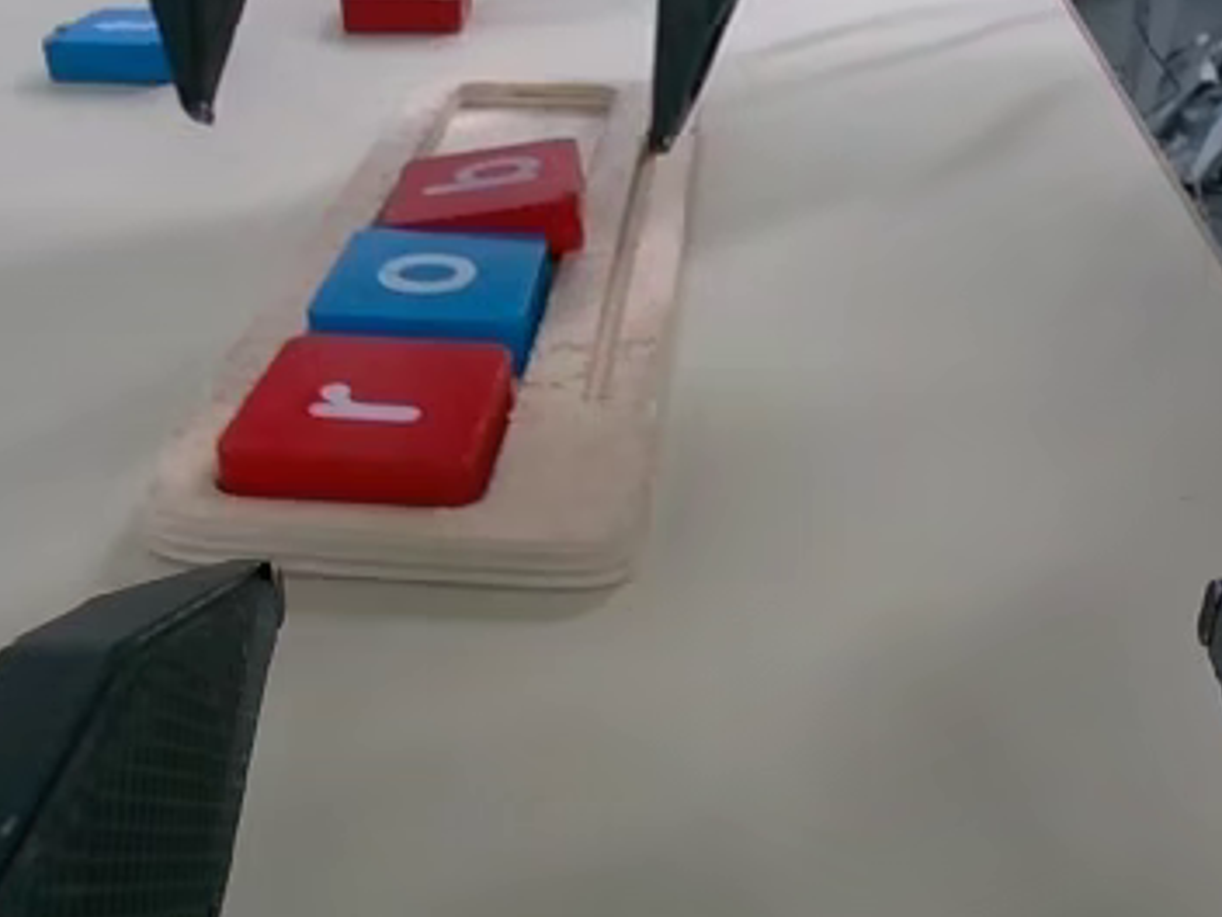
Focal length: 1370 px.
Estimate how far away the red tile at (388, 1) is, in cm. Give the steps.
True size ≈ 3.0 cm
Opposite edges: (341, 1), (470, 1)
Size in the image = 470 − 341 = 129 px
Depth = focal length × true size ÷ size in the image = 1370 × 3.0 ÷ 129 = 31.9 cm
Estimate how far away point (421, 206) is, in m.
0.205
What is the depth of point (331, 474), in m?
0.151
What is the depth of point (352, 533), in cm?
14.8
